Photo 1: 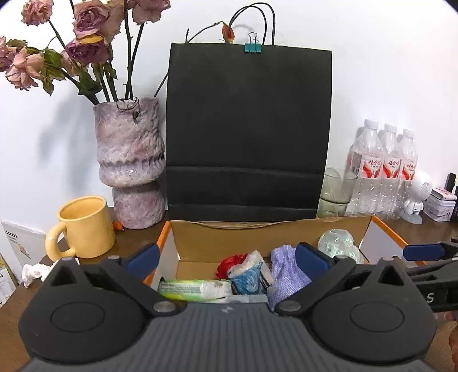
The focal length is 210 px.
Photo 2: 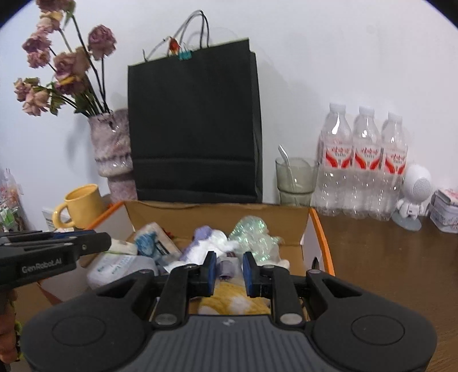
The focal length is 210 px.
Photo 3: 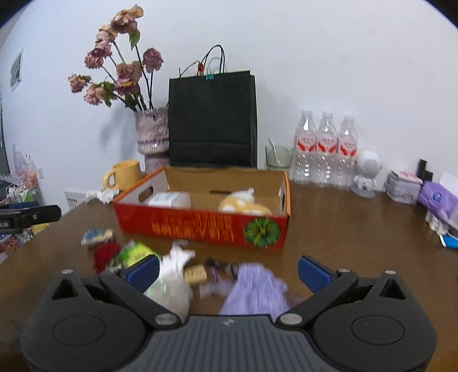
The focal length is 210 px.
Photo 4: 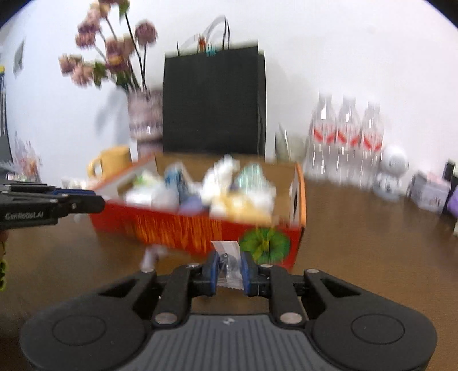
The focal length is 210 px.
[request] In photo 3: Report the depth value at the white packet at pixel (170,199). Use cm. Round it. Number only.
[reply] 43
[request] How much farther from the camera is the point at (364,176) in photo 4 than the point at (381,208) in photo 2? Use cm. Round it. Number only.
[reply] 9
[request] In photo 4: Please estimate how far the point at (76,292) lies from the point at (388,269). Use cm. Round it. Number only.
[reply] 42
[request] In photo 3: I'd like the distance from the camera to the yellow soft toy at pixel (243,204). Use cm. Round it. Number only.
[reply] 38
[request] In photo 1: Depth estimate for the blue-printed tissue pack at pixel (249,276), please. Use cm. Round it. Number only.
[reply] 21
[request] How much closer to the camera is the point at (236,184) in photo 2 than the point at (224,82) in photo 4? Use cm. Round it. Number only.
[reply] 5
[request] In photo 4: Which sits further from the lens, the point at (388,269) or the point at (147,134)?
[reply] point at (147,134)
